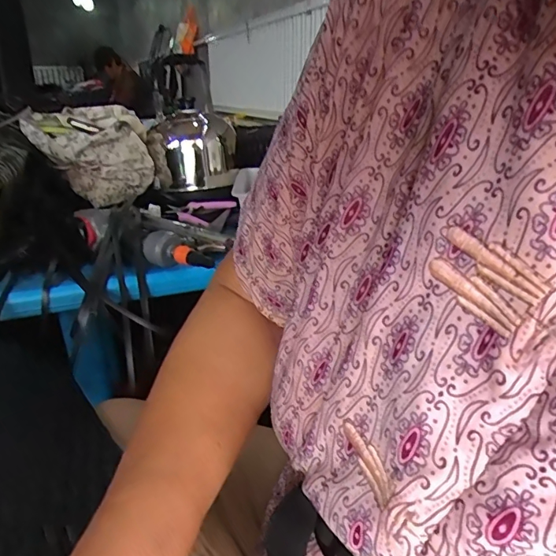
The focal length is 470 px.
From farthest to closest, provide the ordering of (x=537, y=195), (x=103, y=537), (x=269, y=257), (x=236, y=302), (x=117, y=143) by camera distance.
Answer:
(x=117, y=143) > (x=236, y=302) > (x=269, y=257) > (x=103, y=537) > (x=537, y=195)

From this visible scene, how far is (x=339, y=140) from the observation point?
23.0cm

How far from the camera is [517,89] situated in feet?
0.487

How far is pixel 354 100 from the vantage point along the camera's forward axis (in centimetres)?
22.3

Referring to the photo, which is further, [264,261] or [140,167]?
[140,167]

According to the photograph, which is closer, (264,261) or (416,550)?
(416,550)

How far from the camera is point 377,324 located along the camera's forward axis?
0.179 m

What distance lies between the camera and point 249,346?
0.313 metres

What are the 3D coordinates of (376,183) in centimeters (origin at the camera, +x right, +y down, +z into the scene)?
(4.2, -4.1, 20.3)

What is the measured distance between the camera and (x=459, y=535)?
0.137m

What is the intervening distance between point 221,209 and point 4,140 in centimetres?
40.7

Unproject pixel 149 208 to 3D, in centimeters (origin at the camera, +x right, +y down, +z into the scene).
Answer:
(-24.1, -13.1, 88.6)

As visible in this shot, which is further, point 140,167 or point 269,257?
point 140,167

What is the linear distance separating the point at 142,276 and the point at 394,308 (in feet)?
1.907

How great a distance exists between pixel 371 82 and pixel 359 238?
6.8 centimetres

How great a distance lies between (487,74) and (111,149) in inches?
35.57

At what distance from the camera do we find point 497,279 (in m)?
0.143

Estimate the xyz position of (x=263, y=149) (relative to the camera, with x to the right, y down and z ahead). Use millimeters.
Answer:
(-41, -358, 1315)

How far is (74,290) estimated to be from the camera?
26.27 inches

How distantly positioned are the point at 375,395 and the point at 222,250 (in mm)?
583

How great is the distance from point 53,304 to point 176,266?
0.179 m

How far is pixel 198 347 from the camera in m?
0.314

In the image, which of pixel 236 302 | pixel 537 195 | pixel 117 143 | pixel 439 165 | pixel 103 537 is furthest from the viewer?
pixel 117 143
